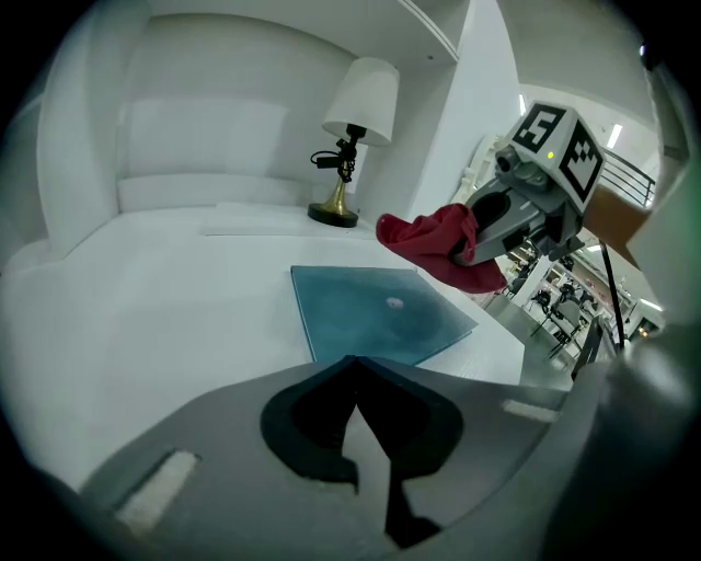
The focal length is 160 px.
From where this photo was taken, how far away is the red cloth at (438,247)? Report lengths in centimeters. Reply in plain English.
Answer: From where the picture was taken, the red cloth at (438,247) is about 14.3 cm away.
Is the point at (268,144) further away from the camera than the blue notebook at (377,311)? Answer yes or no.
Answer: Yes.
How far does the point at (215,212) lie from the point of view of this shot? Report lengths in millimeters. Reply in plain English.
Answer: The point at (215,212) is at a depth of 264 mm.
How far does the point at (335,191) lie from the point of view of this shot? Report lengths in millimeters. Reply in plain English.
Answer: The point at (335,191) lies at roughly 369 mm from the camera.
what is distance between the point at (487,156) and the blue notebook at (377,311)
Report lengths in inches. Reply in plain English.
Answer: The segment joining the point at (487,156) and the blue notebook at (377,311) has a length of 51.9 in.
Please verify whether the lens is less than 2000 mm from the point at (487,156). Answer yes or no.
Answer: Yes.
